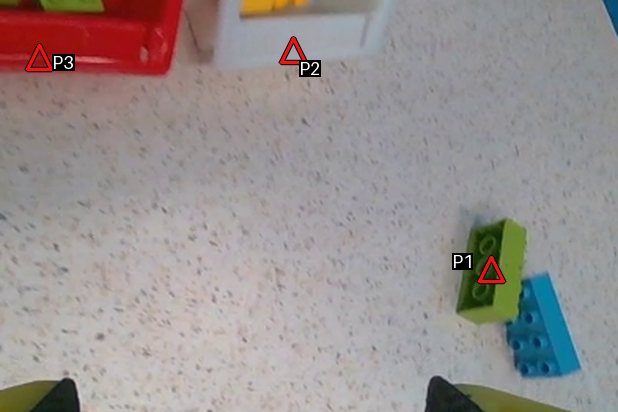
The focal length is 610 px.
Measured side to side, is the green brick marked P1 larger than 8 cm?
No

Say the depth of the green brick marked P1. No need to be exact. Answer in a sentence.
Seen from the camera, the green brick marked P1 lies at a depth of 38 cm.

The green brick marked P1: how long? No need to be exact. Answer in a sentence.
The length of the green brick marked P1 is about 7 cm.

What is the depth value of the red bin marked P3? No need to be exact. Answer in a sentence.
In camera coordinates, the red bin marked P3 has a depth of 29 cm.

